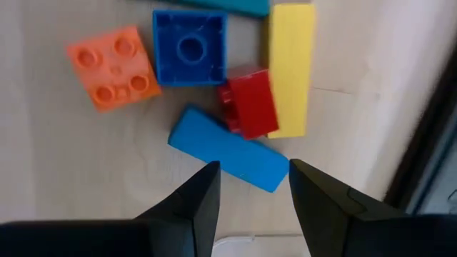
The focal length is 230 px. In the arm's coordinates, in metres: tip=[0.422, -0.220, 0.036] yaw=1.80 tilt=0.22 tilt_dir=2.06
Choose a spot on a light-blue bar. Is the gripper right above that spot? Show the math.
Light-blue bar: pixel (228, 148)
Spot straight below the gripper: (239, 150)
Offset right in the picture: about -0.006 m
Offset up in the picture: about 0.000 m
Picture right, in the arm's axes = (cos(yaw), sin(yaw)) = (cos(1.80), sin(1.80)) = (-0.227, 0.974)
Picture up, in the arm's axes = (-sin(yaw), cos(yaw)) = (-0.974, -0.227)
Move = offset right * picture right + offset up * picture up = -0.006 * (-0.227, 0.974) + 0.000 * (-0.974, -0.227) = (0.001, -0.006) m
Target = tip + move = (0.422, -0.220) + (0.001, -0.006) = (0.423, -0.226) m
Length of the move = sqrt(0.001^2 + (-0.006)^2) = 0.006 m
Lined up (within 0.02 m)? 0.006 < 0.02, so yes
